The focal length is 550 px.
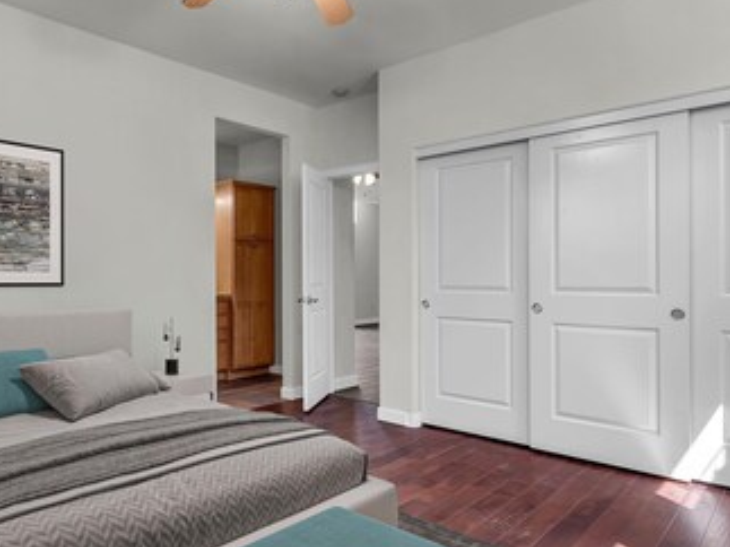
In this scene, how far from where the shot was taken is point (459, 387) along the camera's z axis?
4.28 metres

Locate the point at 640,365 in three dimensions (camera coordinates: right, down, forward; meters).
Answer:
(1.51, 0.53, 3.65)

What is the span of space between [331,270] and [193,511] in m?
3.88

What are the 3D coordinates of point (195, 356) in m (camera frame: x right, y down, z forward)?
(-1.36, 0.65, 4.11)

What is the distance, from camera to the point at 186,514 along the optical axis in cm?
149

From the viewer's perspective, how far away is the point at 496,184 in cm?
413

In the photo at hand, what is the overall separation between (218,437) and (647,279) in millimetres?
2722

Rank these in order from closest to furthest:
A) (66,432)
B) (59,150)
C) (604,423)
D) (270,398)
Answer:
1. (66,432)
2. (59,150)
3. (604,423)
4. (270,398)

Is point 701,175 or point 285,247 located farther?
point 285,247

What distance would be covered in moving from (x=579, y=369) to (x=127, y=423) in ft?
9.30

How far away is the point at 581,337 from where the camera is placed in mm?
3831

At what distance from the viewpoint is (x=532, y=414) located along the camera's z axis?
3975 millimetres

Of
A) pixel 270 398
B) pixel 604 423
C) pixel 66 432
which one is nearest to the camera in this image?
pixel 66 432

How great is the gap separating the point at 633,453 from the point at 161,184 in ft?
11.4

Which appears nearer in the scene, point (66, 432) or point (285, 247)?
point (66, 432)

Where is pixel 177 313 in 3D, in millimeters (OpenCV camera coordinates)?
(-1465, 304, 3991)

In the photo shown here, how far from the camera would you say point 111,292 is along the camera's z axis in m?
3.54

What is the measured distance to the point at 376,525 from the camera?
5.43 ft

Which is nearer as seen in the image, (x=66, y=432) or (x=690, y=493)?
(x=66, y=432)

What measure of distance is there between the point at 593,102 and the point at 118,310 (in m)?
3.23

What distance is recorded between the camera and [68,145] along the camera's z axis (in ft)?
10.7

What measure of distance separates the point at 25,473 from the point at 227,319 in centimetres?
419

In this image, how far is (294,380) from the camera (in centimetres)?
522
